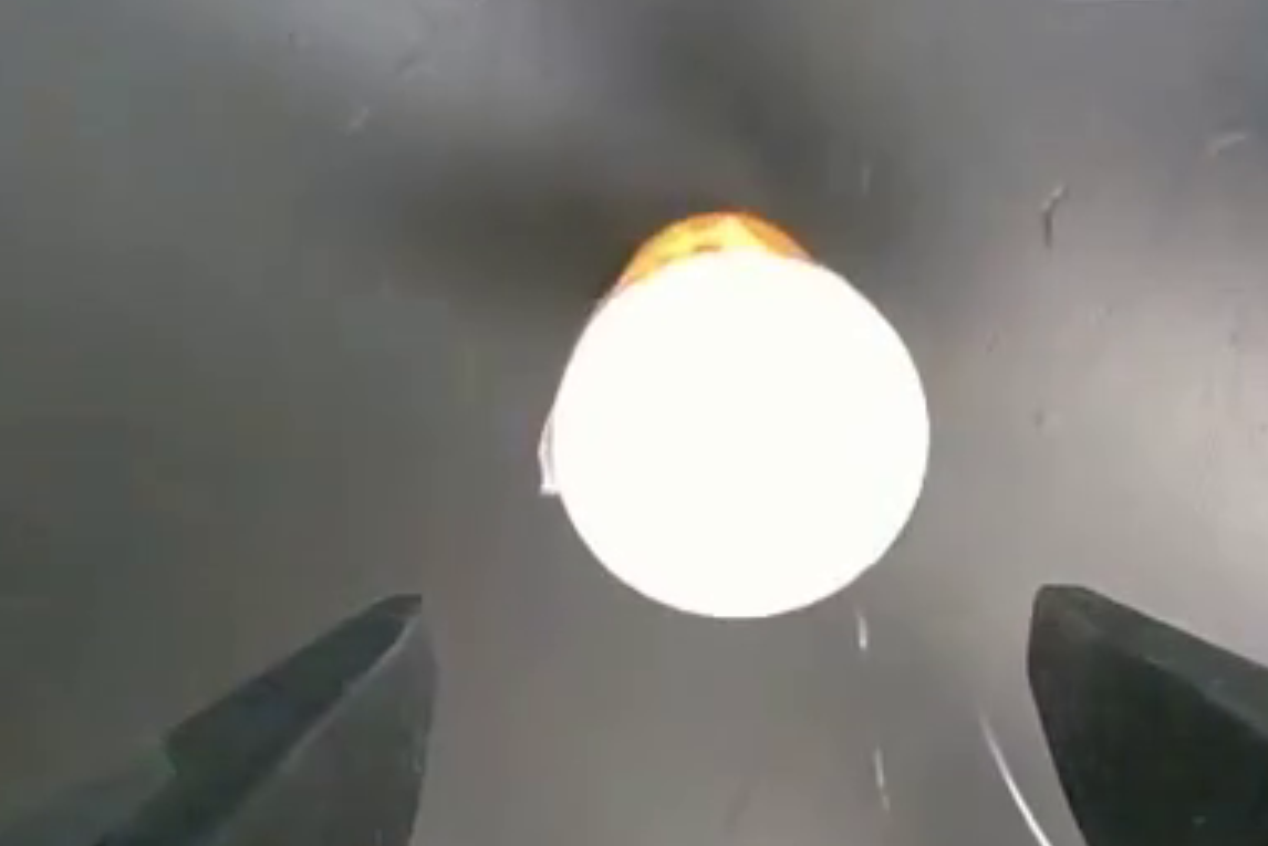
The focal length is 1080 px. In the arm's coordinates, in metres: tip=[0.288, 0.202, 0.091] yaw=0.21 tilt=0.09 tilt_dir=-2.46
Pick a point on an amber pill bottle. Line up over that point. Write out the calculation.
Amber pill bottle: at (741, 429)
Where the gripper would land: (758, 546)
Offset right in the picture ~ -0.002 m
Offset up in the picture ~ 0.015 m
Picture right, in the arm's axes = (cos(yaw), sin(yaw)) = (cos(0.21), sin(0.21)) = (0.978, 0.208)
Picture up, in the arm's axes = (-sin(yaw), cos(yaw)) = (-0.208, 0.978)
Move = offset right * picture right + offset up * picture up = -0.002 * (0.978, 0.208) + 0.015 * (-0.208, 0.978) = (-0.005, 0.014) m
New position = tip + move = (0.288, 0.202) + (-0.005, 0.014) = (0.283, 0.216) m
Distance to move = sqrt((-0.005)**2 + 0.014**2) = 0.015 m
Lined up already (within 0.02 m)? 0.015 < 0.02, so yes
